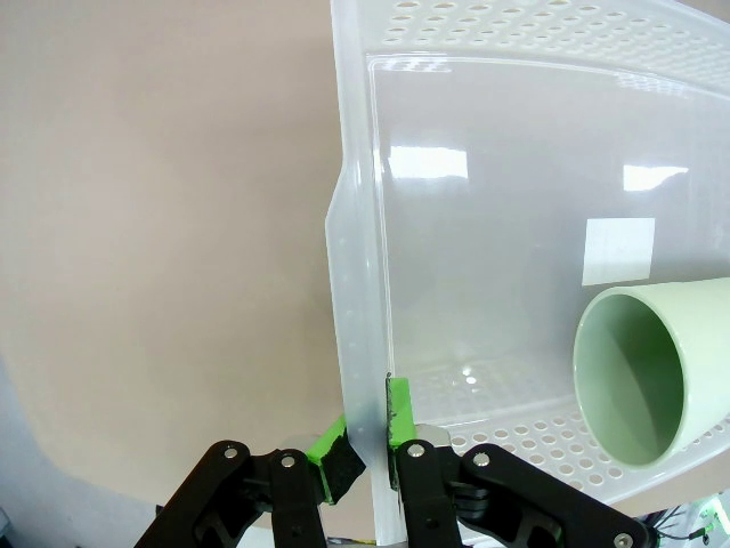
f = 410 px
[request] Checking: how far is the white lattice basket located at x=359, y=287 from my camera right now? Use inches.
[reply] 4.5
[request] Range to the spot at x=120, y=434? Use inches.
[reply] 12.1
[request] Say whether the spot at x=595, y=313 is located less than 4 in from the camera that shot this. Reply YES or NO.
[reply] NO.
